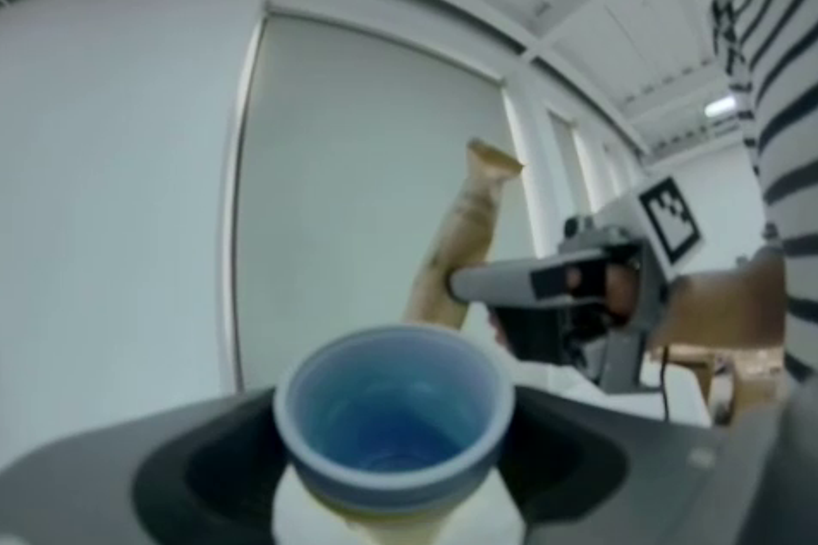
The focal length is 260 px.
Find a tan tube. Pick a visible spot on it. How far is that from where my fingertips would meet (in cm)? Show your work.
Where the fingertips would meet: pixel (405, 379), depth ≈ 11.0 cm
Tan tube: pixel (463, 241), depth ≈ 16.9 cm
Forward = object depth - fingertip depth = 16.9 - 11.0 = 5.9 cm
Right of the fingertips ≈ 4.3 cm
Down from the fingertips ≈ -6.6 cm
Distance = sqrt(forward^2 + right^2 + down^2) = sqrt(5.9^2 + 4.3^2 + (-6.6)^2) = 9.8 cm
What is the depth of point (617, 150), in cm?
212.9
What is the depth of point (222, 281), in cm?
66.6
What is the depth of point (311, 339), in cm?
79.1
